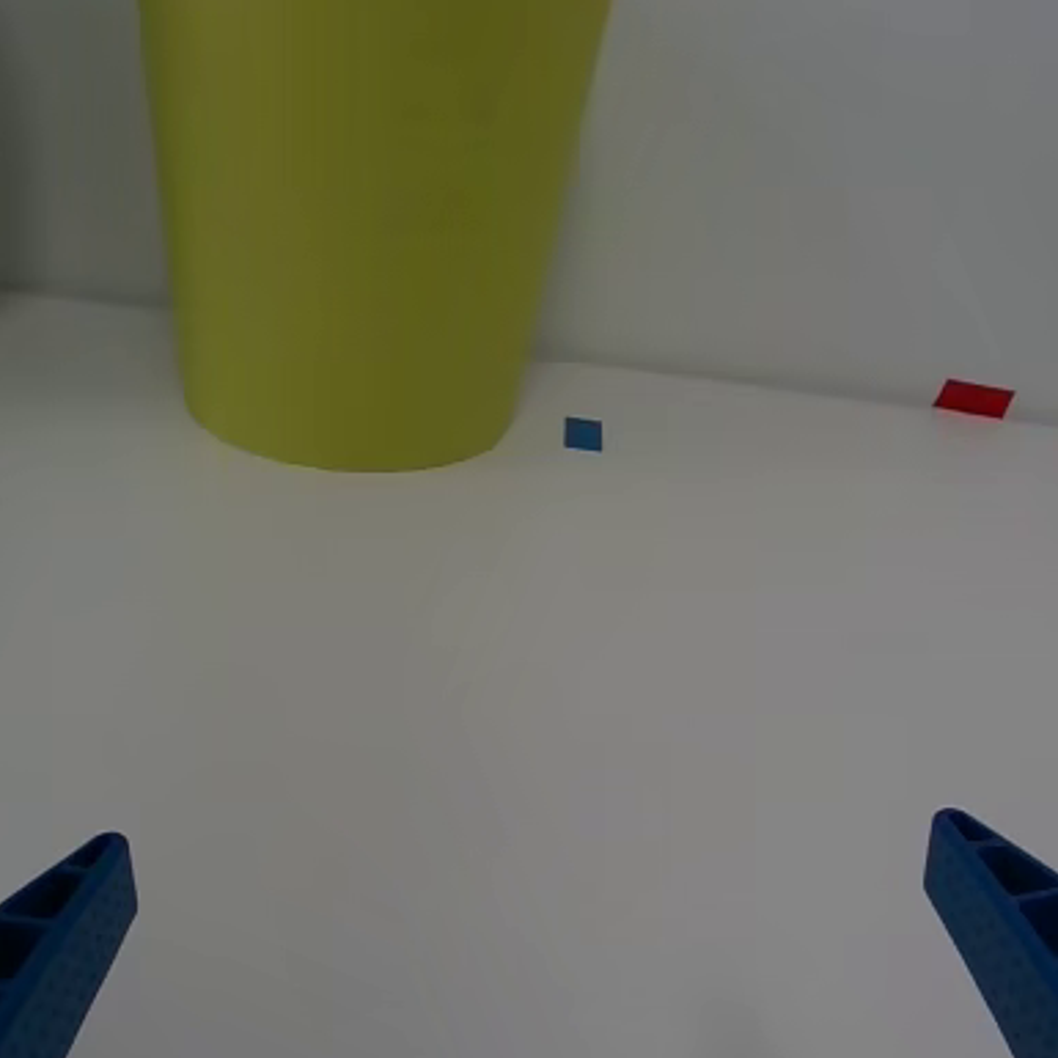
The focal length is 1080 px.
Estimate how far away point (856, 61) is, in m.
0.548
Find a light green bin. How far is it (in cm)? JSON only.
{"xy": [358, 158], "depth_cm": 38.9}
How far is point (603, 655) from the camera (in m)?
0.370
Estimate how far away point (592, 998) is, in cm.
24.7
